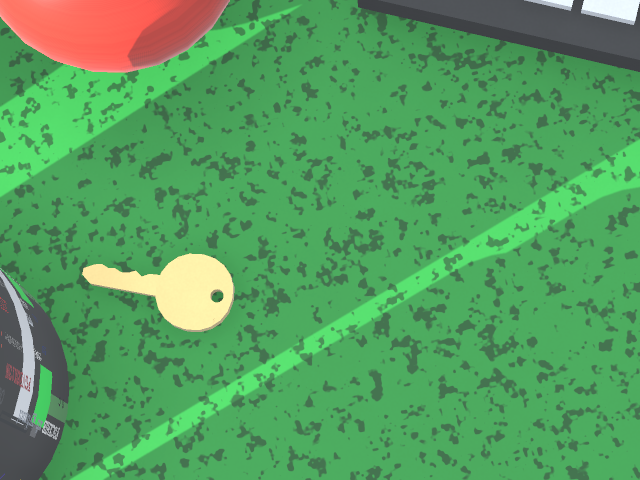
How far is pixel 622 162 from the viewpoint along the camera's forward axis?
0.491 metres

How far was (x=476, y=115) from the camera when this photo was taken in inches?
19.59

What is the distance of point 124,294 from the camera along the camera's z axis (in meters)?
0.492

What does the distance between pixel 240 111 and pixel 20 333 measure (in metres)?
0.113

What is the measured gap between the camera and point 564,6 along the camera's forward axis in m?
0.487

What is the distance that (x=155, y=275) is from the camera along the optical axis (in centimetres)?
48.9

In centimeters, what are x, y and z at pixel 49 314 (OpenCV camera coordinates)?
(-8.1, 2.2, 49.2)

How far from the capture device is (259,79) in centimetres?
50.5

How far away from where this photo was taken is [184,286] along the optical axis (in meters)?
0.488

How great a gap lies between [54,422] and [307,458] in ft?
0.241

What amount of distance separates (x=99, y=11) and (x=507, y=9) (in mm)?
123

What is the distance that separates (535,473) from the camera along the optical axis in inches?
18.58

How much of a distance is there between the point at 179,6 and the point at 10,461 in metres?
0.133

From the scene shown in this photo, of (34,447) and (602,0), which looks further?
(602,0)

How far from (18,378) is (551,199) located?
6.65 inches

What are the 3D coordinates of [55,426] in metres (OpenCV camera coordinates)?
(-0.075, 0.053, 0.468)

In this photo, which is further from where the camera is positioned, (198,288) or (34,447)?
(198,288)

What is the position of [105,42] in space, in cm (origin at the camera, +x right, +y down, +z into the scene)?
(-6.0, -5.5, 45.8)

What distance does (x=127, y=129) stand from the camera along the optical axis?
0.504 metres

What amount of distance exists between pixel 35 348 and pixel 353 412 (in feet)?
0.317

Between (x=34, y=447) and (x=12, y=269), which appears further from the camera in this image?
(x=12, y=269)
